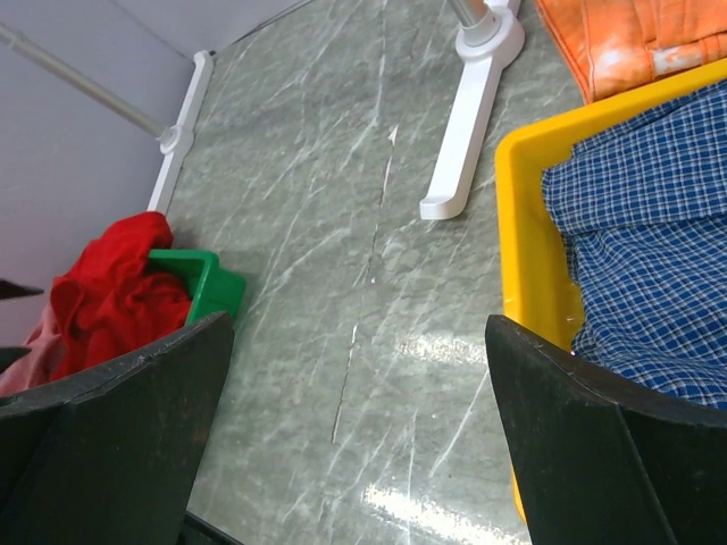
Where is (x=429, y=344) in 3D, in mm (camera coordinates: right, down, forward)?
(47, 60, 361)

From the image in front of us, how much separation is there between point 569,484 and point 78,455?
9.0 centimetres

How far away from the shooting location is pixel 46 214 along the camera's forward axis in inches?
26.94

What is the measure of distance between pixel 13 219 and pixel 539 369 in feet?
2.617

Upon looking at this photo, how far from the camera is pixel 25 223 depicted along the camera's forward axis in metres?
0.664

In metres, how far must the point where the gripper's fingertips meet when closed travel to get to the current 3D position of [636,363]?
0.138

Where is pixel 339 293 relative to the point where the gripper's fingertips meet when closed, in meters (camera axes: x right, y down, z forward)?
(-0.027, 0.005, 0.290)

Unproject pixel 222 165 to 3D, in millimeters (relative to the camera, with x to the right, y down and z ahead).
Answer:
(-225, -157, 667)

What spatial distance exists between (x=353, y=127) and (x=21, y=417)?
0.486 m

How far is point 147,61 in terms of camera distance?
2.685 feet

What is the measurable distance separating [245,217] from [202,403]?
0.483 metres

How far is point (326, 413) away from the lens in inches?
15.70

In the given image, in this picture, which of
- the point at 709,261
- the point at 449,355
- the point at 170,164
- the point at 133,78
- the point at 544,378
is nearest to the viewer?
the point at 544,378

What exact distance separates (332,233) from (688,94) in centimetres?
32.1

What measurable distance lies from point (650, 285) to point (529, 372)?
6.45 inches

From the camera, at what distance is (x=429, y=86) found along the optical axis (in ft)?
1.510

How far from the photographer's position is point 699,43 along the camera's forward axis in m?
0.285

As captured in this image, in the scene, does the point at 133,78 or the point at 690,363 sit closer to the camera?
the point at 690,363

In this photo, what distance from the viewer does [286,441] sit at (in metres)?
0.416

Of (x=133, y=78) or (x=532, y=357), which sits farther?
(x=133, y=78)

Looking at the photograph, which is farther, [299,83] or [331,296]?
[299,83]

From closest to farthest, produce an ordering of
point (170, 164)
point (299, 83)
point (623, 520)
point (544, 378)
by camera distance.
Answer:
1. point (623, 520)
2. point (544, 378)
3. point (299, 83)
4. point (170, 164)

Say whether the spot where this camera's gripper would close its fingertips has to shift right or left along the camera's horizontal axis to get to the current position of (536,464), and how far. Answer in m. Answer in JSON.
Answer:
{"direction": "right", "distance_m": 0.044}

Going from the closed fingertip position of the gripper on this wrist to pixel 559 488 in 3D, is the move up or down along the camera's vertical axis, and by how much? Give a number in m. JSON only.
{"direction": "down", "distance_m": 0.027}

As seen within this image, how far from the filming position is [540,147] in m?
0.300

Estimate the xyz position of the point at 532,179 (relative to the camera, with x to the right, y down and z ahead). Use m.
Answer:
(0.112, -0.063, 0.310)

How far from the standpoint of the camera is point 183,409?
0.113 meters
